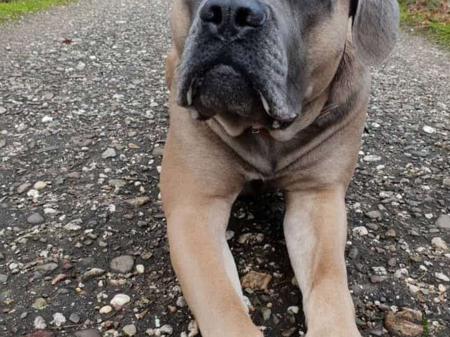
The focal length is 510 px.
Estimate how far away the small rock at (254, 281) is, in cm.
44.7
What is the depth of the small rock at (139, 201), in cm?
56.6
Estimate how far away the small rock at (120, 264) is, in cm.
46.3
